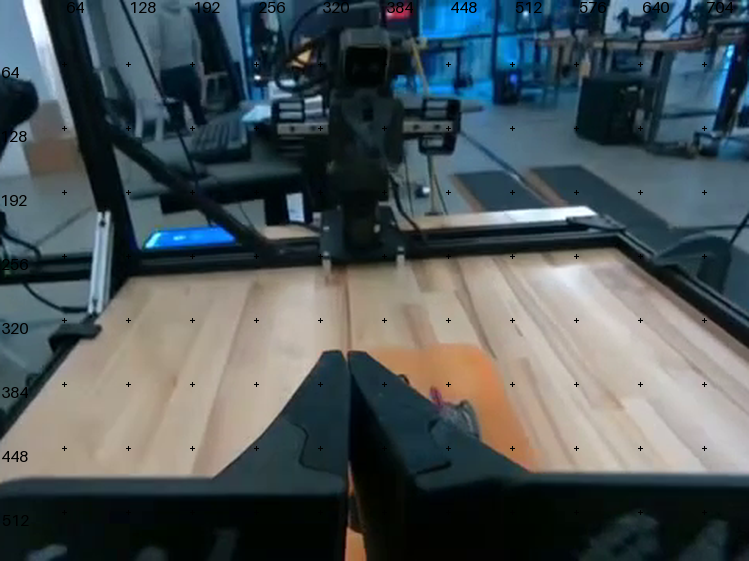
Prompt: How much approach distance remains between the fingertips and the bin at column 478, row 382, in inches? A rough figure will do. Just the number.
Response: 13

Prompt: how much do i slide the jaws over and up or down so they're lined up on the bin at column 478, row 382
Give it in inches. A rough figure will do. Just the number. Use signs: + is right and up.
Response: [6, -8]

